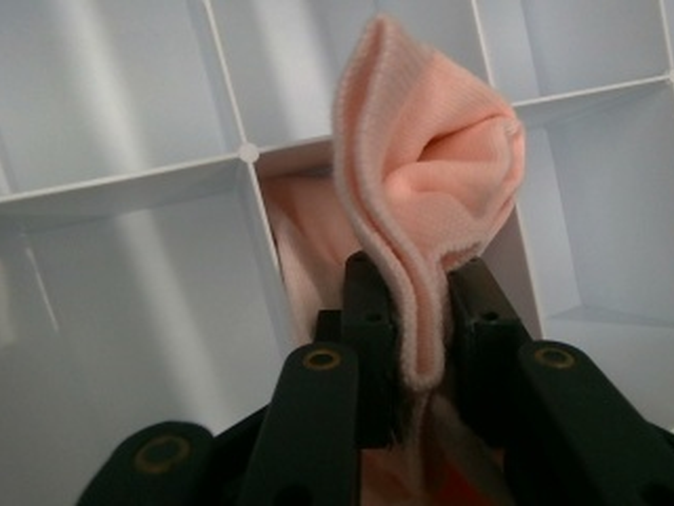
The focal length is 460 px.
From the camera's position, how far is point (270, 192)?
120mm

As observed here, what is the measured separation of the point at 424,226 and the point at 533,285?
34 millimetres

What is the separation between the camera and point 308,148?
0.278 feet

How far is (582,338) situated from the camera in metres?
0.148

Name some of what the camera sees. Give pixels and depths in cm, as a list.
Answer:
- folded pink cloth [430, 180]: 8.7 cm
- white dividers [245, 154]: 9.2 cm

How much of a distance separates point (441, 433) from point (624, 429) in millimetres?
33

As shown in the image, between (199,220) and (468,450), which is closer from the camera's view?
(468,450)

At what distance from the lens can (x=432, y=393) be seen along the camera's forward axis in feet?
0.262

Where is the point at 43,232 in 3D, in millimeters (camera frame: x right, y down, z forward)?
(-80, -5, 132)

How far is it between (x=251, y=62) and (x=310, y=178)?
5.0 centimetres

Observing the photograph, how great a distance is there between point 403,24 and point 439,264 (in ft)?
0.289

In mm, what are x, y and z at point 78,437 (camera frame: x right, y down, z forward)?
(-74, 53, 138)

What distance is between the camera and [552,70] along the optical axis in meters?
0.159

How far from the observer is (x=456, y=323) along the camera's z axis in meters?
0.079

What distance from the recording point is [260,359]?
0.148 metres

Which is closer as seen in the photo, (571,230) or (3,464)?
(3,464)

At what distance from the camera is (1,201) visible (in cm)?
8.4

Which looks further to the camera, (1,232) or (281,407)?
(1,232)
